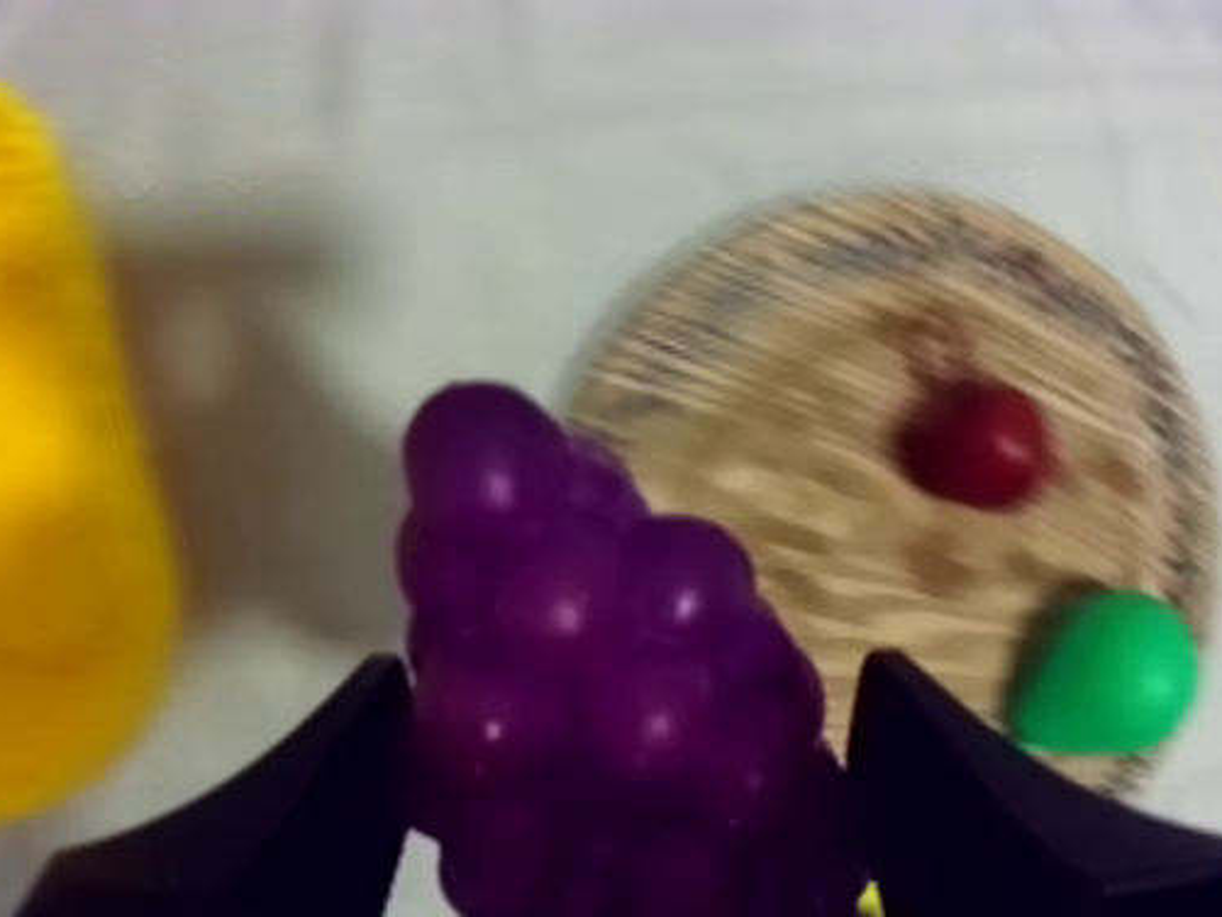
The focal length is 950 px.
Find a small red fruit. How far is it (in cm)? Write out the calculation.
Pixel: (974, 440)
Opposite edges: (975, 381), (975, 506)
Apparent size = 506 - 381 = 125 px
Actual size ~ 4.7 cm
Distance from the camera = focal length * actual size / apparent size = 950 * 4.7 / 125 = 35.7 cm
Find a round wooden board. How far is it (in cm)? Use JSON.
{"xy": [752, 388], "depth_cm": 36.0}
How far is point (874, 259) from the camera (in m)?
0.36
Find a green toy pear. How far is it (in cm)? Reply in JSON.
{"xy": [1103, 691], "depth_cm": 33.7}
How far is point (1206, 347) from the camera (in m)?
0.39
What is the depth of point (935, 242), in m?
0.36
